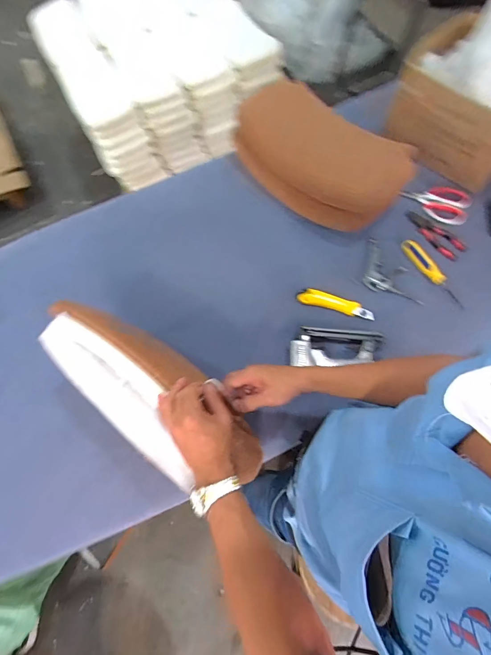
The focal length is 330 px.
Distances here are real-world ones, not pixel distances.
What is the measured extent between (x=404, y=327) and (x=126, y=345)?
56.9 cm

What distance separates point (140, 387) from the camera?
0.524 m

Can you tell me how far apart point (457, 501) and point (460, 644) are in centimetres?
6.9

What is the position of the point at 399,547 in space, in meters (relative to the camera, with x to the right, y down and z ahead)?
(0.108, 0.154, 0.232)

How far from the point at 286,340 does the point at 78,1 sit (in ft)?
6.780

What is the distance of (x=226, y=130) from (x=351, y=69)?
0.870 meters

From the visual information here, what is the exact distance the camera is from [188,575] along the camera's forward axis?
4.183 feet

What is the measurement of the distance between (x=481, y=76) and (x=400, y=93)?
0.482 feet

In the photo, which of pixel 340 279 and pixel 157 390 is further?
pixel 340 279

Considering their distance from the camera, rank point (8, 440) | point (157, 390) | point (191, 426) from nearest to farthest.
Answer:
point (191, 426)
point (157, 390)
point (8, 440)

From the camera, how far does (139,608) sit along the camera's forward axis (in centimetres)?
119.6

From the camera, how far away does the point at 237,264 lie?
807 mm

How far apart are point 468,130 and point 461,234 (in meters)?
0.214

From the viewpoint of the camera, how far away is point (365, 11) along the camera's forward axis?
1.441m

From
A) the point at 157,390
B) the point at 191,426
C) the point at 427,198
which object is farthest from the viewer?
the point at 427,198

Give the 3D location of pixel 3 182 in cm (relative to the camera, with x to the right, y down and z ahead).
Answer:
(-129.4, -77.3, 177.1)

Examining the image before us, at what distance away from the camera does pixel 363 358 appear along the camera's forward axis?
685mm

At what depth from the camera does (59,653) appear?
3.829 feet

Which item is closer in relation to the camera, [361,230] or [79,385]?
[79,385]

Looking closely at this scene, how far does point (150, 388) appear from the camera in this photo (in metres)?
0.522

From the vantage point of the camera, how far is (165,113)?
1387mm

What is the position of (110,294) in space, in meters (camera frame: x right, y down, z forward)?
(-0.325, -0.080, 0.797)

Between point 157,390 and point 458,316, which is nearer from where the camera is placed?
point 157,390
